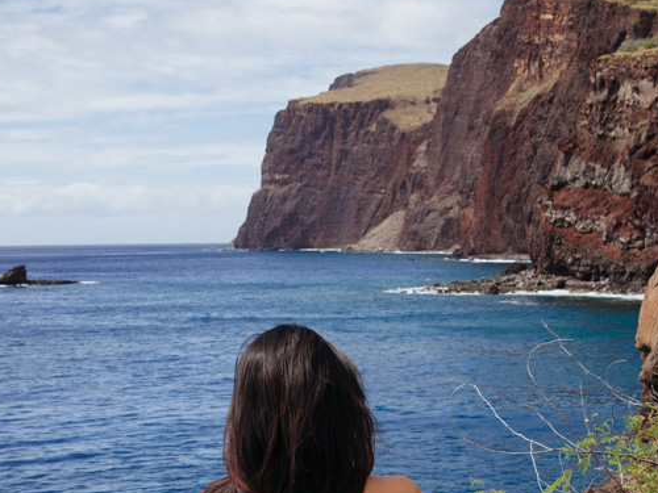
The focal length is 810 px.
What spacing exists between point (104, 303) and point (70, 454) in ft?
170

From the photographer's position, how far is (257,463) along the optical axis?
2008 mm

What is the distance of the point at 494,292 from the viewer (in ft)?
197

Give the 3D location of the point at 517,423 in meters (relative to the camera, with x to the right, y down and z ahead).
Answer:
(4.47, 4.22, 19.05)

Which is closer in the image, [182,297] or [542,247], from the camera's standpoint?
[542,247]

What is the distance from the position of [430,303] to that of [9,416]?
35.0 metres

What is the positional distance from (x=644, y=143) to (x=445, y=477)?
4094cm

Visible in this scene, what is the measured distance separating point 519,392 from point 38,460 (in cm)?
1323

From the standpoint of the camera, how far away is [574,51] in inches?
2810

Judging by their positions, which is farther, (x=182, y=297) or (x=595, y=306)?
(x=182, y=297)

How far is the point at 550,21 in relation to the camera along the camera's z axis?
80926 millimetres

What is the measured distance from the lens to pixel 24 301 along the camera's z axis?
71579mm

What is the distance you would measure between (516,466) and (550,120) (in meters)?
61.9

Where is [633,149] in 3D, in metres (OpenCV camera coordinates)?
(19.45, -6.18, 52.09)

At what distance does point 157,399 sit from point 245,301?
4026 cm

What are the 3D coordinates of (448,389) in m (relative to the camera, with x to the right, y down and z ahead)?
(3.74, 4.53, 25.28)

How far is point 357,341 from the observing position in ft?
127

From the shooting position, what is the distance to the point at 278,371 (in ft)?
6.57

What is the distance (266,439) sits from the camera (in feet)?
6.55

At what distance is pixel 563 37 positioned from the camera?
78.4 metres

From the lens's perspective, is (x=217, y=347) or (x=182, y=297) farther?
(x=182, y=297)

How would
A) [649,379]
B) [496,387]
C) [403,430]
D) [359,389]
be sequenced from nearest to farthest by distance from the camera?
[359,389]
[649,379]
[403,430]
[496,387]

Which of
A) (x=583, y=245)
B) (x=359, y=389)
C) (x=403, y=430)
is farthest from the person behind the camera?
(x=583, y=245)
